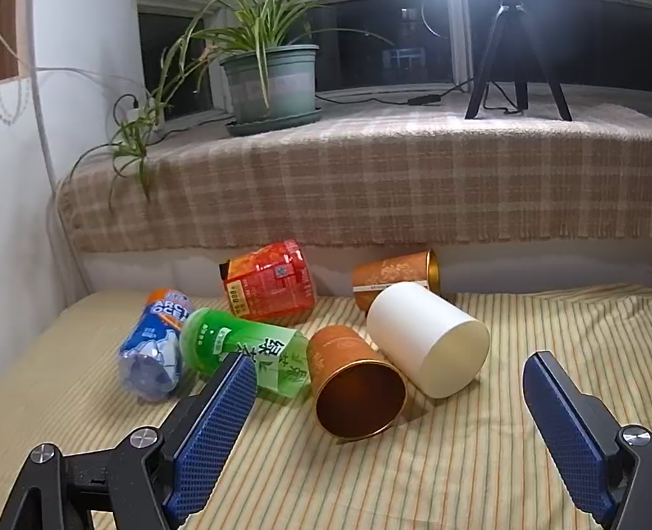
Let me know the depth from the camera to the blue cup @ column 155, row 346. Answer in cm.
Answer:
33.8
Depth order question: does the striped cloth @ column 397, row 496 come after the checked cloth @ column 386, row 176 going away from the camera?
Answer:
No
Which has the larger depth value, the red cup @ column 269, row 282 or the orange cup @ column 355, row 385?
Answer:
red cup
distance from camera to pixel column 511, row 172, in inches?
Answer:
14.5
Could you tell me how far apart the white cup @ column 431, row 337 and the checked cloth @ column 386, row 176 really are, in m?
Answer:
0.196
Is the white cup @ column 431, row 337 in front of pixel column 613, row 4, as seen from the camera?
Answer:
Yes
